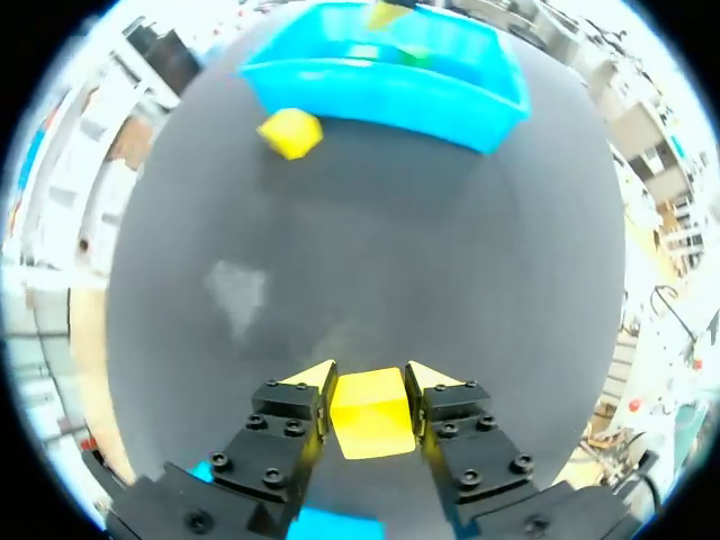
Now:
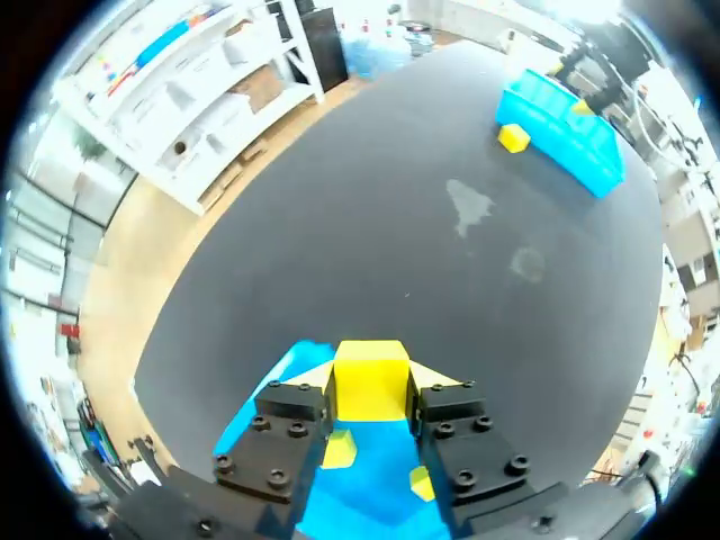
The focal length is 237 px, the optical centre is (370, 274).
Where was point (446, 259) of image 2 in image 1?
[229, 380]
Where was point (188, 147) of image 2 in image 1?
[90, 241]
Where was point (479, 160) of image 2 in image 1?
[239, 206]
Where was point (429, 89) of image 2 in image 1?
[198, 115]
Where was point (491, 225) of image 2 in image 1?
[263, 317]
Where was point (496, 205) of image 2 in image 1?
[265, 278]
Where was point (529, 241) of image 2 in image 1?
[327, 316]
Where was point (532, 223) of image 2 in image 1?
[330, 280]
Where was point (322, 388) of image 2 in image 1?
on the gripper
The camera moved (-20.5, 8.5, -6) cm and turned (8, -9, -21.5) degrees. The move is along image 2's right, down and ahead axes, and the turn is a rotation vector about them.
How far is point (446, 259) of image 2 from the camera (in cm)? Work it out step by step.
Same point in image 1: (229, 380)
Lens distortion: too large to triangulate
Estimated depth ≈ 23.6 cm
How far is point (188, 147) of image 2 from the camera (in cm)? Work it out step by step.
Same point in image 1: (90, 241)
Lens distortion: too large to triangulate
Estimated depth ≈ 80.3 cm
